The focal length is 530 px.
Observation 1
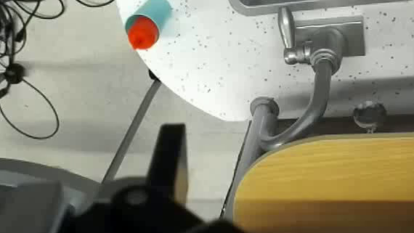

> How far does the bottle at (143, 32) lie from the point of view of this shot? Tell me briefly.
Approximately 0.661 metres.
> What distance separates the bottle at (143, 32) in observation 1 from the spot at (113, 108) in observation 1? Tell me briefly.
It comes to 1.034 metres.
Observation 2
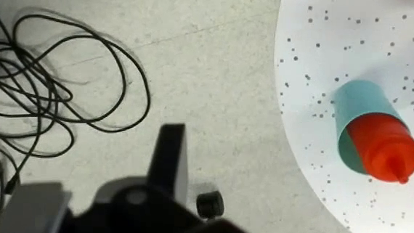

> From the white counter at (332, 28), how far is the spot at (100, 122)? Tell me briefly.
About 0.791 metres apart.
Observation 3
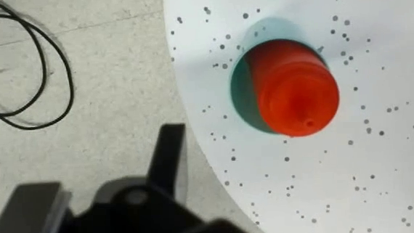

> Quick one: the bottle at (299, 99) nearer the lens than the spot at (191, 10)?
Yes.
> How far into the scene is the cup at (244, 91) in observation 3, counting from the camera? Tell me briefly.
I'd say 0.237 metres.
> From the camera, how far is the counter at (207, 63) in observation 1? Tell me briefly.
The counter at (207, 63) in observation 1 sits about 0.770 metres away.
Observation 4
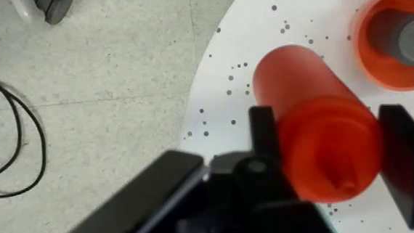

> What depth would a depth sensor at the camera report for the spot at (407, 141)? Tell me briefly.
It's roughly 0.139 metres from the lens.
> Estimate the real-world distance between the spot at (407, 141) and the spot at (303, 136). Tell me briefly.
That's roughly 0.030 metres.
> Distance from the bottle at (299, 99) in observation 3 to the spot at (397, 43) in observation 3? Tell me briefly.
About 0.112 metres apart.
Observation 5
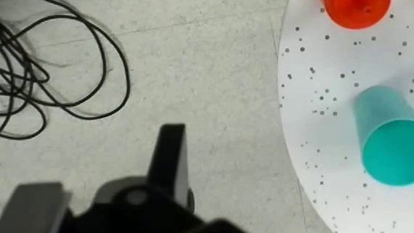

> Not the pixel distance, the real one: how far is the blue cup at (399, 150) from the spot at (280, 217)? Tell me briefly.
About 0.849 metres.
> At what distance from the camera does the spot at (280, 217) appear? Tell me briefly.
It's roughly 1.127 metres from the lens.
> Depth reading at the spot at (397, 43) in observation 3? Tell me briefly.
It's about 0.294 metres away.
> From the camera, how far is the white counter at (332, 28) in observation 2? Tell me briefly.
Roughly 0.378 metres from the viewpoint.
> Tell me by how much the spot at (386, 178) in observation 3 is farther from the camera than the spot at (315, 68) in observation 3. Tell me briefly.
The gap is 0.110 metres.
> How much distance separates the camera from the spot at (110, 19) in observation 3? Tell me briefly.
That's 0.893 metres.
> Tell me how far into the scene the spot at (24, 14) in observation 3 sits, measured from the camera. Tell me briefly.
Somewhere near 0.905 metres.
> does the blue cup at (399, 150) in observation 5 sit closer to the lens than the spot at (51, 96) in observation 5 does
Yes.
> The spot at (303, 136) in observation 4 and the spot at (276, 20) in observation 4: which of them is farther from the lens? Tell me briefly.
I think the spot at (276, 20) in observation 4.
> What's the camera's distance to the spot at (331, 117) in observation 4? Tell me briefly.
0.154 metres from the camera.
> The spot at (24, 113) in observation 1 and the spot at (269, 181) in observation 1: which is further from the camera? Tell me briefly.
The spot at (24, 113) in observation 1 sits farther back.
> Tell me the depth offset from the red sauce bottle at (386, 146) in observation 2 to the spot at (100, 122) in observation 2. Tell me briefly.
That's about 0.792 metres.
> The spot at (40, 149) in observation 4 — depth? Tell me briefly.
The depth is 0.968 metres.
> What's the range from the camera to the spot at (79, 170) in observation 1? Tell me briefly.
Estimated at 1.887 metres.
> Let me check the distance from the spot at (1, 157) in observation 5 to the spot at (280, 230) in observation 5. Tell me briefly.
0.598 metres or so.
